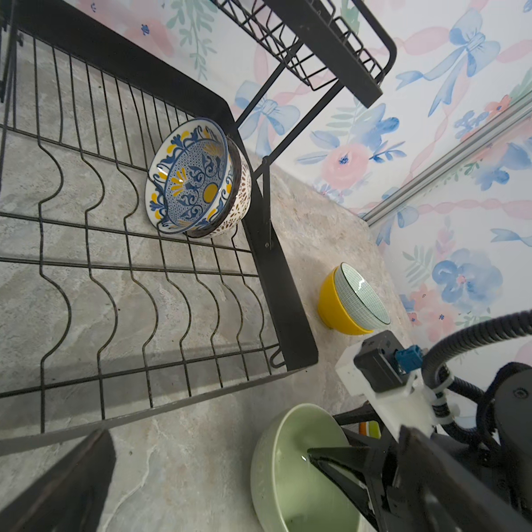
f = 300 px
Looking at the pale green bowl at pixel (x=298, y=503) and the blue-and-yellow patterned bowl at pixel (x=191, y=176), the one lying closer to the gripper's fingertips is the pale green bowl.
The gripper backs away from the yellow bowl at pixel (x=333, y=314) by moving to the left.
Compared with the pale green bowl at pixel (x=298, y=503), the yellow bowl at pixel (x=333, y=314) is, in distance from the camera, farther.
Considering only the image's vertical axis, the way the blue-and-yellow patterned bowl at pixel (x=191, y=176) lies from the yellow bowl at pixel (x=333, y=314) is up.
